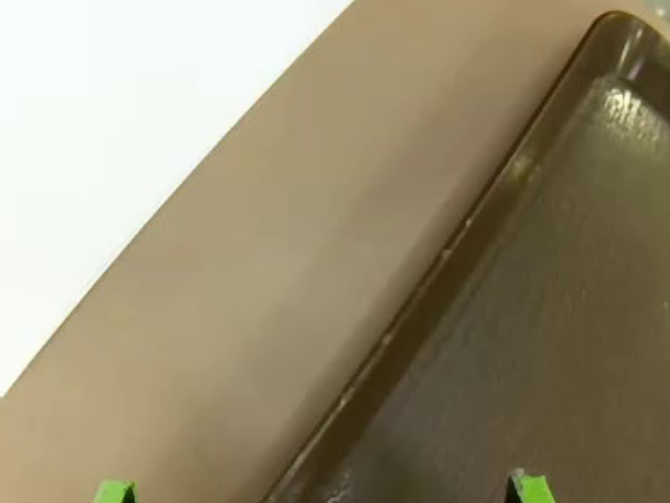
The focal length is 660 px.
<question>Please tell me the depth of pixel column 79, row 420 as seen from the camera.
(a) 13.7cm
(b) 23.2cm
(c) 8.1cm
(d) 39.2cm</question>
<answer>b</answer>
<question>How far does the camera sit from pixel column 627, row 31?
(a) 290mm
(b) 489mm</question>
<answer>a</answer>
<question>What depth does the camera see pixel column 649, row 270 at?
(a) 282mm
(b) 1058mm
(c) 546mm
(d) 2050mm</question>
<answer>a</answer>
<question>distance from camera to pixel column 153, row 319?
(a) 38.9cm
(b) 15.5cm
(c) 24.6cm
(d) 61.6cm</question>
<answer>c</answer>
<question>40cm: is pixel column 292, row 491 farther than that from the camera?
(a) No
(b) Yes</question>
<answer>a</answer>
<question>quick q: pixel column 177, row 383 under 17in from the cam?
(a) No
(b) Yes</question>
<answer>b</answer>
